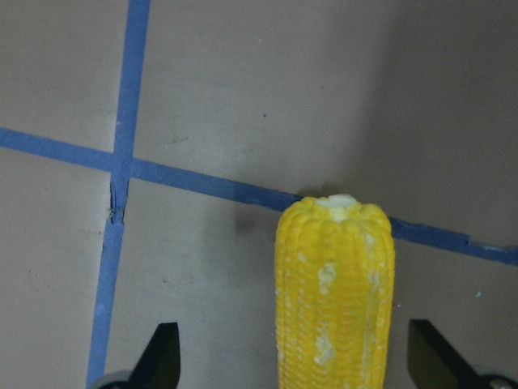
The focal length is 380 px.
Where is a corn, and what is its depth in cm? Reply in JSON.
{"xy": [335, 254], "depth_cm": 14.0}
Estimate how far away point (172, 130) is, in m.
0.18
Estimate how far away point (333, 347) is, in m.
0.15
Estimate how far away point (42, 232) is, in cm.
19.8
